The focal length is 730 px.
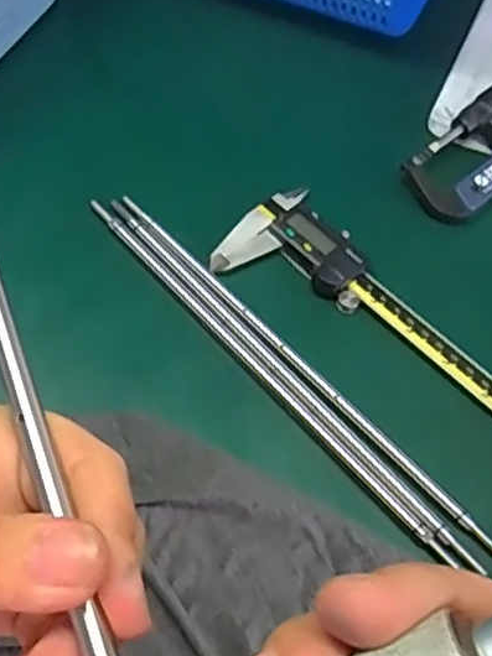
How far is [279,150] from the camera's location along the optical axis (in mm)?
509

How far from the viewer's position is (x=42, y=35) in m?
0.526

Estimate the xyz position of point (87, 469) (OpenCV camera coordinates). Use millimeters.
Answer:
(-40, 35, 178)

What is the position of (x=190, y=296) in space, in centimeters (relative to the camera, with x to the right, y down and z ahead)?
(-3.2, -1.8, 40.8)

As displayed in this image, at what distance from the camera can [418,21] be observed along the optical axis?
0.539 metres

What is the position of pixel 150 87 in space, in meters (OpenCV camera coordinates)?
(-0.070, -0.173, 0.517)

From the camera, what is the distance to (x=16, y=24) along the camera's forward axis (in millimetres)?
491

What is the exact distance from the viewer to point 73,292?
1.351 ft

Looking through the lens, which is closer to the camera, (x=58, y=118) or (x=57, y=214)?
(x=57, y=214)

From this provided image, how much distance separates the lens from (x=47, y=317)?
40.2 cm

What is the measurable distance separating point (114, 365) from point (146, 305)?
1.58 inches

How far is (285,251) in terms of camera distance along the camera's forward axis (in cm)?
43.2

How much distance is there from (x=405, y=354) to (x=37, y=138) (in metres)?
0.275

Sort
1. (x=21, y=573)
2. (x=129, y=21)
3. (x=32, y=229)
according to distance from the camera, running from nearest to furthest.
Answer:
(x=21, y=573)
(x=32, y=229)
(x=129, y=21)

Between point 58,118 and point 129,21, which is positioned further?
point 129,21

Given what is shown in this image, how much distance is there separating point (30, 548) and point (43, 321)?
0.849 feet

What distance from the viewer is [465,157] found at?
47.6 centimetres

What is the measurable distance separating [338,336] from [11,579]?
287 millimetres

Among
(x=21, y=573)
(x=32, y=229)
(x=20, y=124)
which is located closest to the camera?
(x=21, y=573)

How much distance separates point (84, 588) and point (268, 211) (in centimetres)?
32.0

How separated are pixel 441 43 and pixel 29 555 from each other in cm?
49.3

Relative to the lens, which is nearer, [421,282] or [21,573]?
[21,573]

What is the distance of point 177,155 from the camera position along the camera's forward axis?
1.656ft
